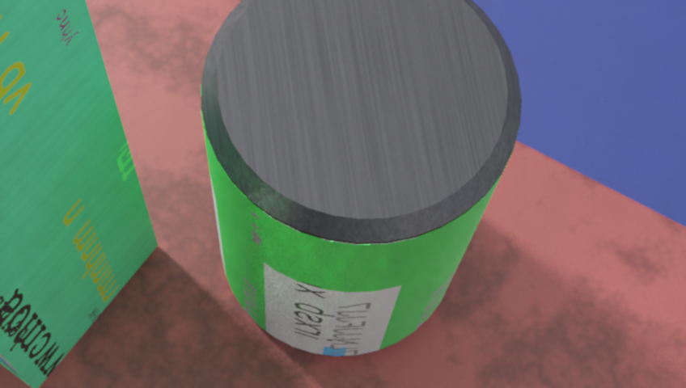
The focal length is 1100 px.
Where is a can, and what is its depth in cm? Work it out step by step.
Pixel: (353, 159)
Endpoints: (210, 178), (499, 178)
Size in pixels = 499 − 210 = 289 px
Physical size ≈ 6.9 cm
Depth = focal length × physical size / size in pixels = 1100 × 6.9 / 289 = 26.3 cm
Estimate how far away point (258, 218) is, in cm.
24.7
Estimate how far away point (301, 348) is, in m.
0.331
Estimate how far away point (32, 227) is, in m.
0.256
